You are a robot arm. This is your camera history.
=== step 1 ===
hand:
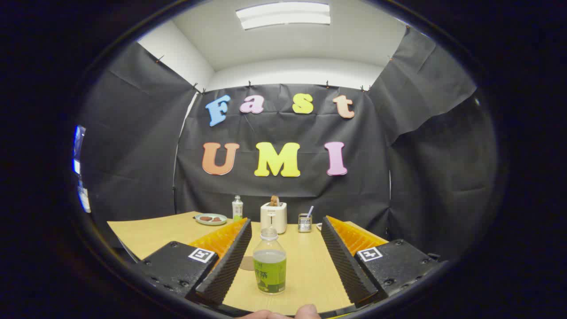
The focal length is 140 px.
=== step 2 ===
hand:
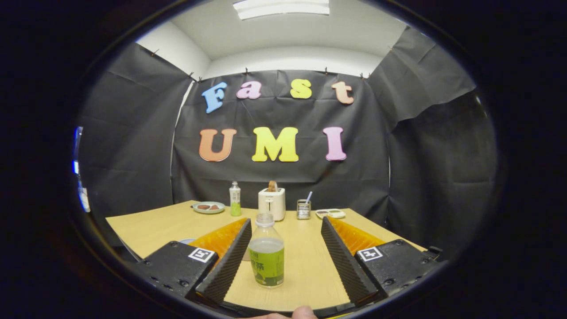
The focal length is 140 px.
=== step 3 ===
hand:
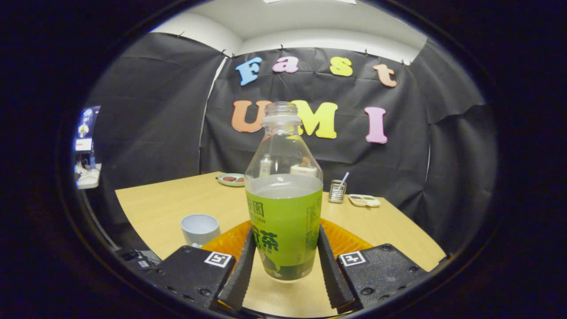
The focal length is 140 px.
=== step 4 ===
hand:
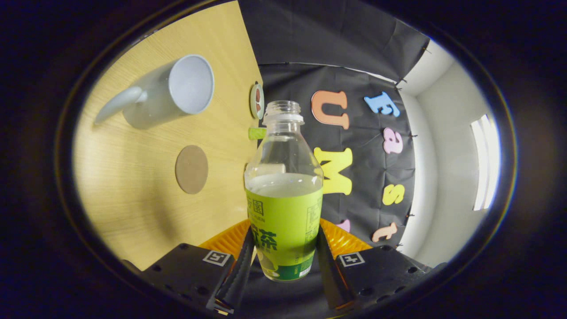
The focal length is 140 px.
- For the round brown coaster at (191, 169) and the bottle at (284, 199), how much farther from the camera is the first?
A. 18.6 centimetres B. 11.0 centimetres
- A
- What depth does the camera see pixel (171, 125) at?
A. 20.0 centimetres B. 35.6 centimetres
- A
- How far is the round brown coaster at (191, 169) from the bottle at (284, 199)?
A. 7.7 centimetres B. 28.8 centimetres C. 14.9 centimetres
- B
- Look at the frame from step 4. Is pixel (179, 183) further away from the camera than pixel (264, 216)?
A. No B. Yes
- B
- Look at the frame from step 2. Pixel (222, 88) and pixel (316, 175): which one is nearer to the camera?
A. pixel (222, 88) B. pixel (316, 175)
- B
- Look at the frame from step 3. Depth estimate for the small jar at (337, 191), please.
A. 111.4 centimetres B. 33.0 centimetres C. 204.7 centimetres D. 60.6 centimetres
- D
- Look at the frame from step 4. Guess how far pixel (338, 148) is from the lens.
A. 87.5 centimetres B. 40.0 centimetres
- A
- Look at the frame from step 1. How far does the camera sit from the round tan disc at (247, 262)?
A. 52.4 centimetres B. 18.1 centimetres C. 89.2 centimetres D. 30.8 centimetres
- D
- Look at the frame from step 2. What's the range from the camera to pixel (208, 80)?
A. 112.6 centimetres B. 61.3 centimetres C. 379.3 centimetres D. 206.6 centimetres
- A
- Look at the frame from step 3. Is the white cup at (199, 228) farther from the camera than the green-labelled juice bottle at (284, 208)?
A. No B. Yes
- B
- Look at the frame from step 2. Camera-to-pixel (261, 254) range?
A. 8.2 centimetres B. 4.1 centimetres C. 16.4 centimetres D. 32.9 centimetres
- C
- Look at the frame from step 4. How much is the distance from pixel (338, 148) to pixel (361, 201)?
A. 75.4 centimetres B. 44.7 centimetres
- B
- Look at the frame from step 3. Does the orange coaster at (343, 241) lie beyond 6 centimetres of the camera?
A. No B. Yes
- B
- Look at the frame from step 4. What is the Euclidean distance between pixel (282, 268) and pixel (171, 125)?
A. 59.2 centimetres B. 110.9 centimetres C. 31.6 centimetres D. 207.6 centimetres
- C
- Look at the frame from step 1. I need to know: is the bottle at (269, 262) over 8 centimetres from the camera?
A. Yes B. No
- A
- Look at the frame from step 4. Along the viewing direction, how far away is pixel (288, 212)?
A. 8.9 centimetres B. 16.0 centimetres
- A
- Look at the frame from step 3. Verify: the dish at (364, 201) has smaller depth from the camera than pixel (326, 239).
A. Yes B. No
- B
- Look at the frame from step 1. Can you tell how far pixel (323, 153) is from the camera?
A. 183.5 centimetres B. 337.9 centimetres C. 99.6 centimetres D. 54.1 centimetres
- C
